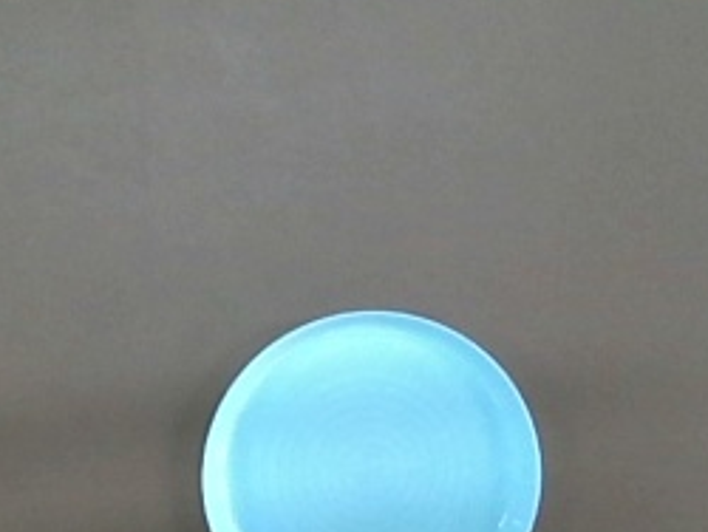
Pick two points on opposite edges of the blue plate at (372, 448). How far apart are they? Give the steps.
Actual size ≈ 18.4 cm
Opposite edges: (202, 476), (539, 476)
Size in pixels = 539 − 202 = 337 px
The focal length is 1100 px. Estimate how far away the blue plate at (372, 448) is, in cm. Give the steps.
Distance from the camera = focal length × actual size ÷ size in pixels = 1100 × 18.4 ÷ 337 = 60.1 cm
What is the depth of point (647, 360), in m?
0.609
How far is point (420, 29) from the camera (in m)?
0.592
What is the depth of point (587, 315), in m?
0.607
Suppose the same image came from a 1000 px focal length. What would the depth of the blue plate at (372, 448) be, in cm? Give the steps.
Distance from the camera = focal length × actual size ÷ size in pixels = 1000 × 18.4 ÷ 337 = 54.6 cm
